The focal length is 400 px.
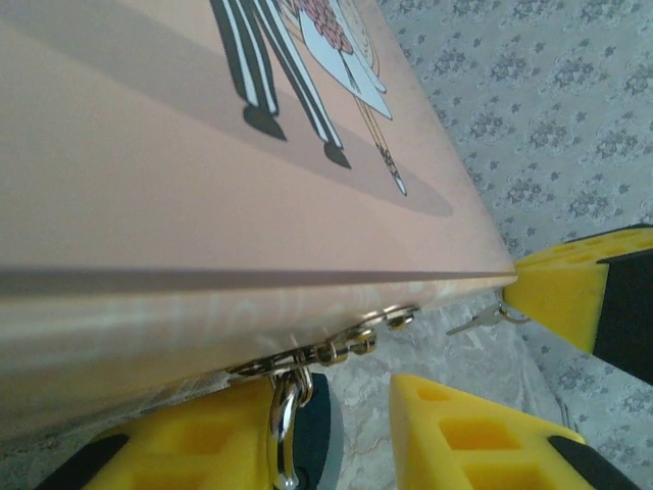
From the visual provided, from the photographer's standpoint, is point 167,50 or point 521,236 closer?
point 167,50

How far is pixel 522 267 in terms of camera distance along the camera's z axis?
152 mm

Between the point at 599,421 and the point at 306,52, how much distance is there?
0.684 m

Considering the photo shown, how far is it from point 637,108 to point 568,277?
531mm

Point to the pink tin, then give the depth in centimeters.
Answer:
(205,153), 5.3 centimeters

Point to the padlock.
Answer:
(324, 435)

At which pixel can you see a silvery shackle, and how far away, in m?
(280,420), 0.069 m

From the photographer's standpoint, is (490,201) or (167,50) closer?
(167,50)

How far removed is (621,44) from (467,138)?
8.42 inches

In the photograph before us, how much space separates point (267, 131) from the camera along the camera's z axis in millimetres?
67

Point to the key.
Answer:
(479, 321)

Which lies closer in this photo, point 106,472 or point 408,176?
point 106,472

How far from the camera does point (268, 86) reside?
0.074 metres

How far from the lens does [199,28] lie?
6.4cm

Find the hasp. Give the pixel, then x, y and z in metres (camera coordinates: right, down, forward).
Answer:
[338, 351], at (0.003, 0.020, 0.074)

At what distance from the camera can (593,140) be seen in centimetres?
53.5

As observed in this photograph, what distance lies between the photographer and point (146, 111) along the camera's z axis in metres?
0.048

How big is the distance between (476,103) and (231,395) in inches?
24.25

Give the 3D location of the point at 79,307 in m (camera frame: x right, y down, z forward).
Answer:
(-0.022, 0.006, 0.035)

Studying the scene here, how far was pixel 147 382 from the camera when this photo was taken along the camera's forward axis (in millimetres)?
51

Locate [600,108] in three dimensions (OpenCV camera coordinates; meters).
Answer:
(0.368, -0.182, 0.528)

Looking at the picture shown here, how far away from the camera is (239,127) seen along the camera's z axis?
0.201ft
